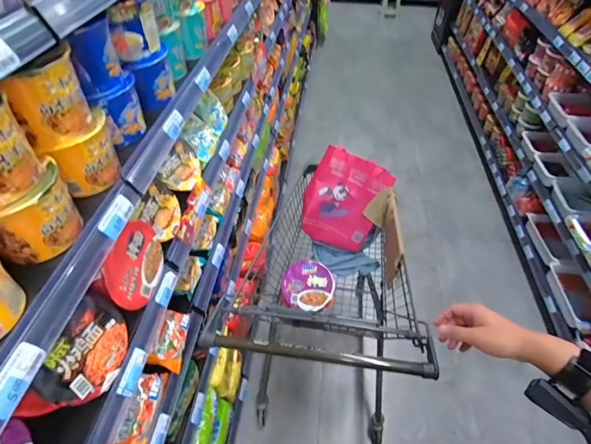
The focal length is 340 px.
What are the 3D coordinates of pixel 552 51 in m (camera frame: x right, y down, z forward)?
(1.383, -0.913, 1.715)

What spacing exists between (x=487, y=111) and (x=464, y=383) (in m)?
1.984

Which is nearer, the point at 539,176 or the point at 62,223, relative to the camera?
the point at 62,223

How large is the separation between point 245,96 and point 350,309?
0.919 m

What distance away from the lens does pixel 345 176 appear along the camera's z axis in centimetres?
125.2

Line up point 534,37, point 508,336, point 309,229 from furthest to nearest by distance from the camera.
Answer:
point 534,37
point 309,229
point 508,336

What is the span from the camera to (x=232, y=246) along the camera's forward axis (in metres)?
1.328

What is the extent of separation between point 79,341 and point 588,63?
2024 millimetres

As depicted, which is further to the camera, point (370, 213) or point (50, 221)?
point (370, 213)

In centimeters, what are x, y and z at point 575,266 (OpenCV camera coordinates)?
(135.8, 21.5, 153.4)

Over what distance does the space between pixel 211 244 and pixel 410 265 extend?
4.123 feet

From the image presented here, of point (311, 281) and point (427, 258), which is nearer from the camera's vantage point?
point (311, 281)

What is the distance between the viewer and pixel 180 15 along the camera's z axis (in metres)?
0.858

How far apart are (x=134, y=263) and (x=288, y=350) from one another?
0.359 metres

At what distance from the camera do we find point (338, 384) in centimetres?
145.1

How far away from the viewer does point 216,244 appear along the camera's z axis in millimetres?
1140

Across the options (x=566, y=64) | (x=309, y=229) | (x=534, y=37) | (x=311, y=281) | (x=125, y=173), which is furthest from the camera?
(x=534, y=37)

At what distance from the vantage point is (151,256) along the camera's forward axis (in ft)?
2.511

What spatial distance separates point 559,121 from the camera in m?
1.638

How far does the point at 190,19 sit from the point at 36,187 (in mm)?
636

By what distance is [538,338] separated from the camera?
18.01 inches

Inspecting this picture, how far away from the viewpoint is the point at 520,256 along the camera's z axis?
1.861 meters

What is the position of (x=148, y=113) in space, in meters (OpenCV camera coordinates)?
(-0.307, -0.230, 0.752)
